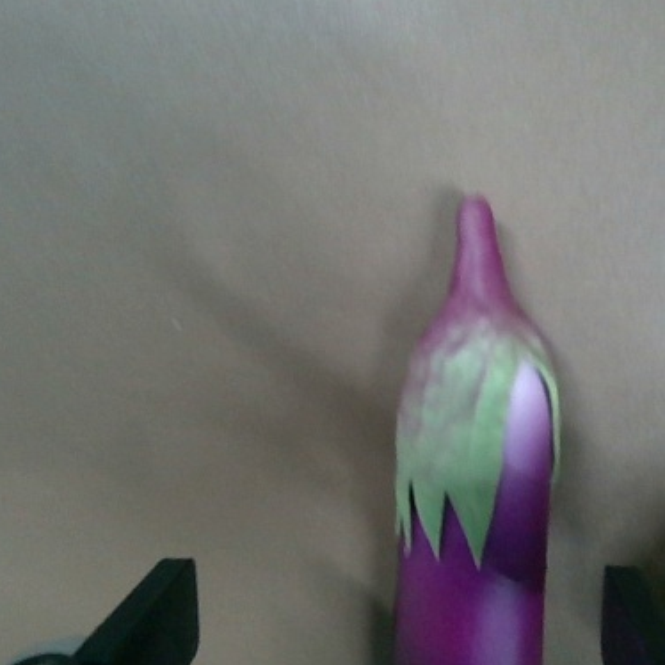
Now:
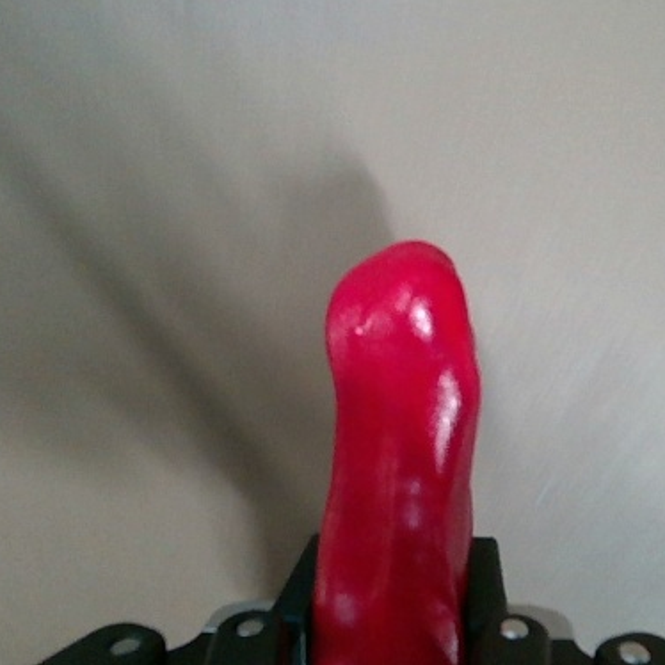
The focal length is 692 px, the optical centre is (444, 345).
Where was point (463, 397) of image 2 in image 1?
moved
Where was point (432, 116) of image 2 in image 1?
out of view
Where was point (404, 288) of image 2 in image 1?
moved
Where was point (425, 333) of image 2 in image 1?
moved
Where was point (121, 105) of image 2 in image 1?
out of view
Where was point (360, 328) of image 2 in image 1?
moved
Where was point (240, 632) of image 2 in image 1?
on the gripper
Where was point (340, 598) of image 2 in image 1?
moved
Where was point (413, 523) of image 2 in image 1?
moved
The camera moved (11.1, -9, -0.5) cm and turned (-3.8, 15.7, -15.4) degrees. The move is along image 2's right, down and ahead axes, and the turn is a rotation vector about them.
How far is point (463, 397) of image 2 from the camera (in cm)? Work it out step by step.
Same point in image 1: it moved, so can't triangulate
Depth by eye ≈ 11.7 cm
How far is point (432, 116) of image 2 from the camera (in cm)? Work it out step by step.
Same point in image 1: out of view, so can't triangulate
Depth by eye ≈ 15.6 cm
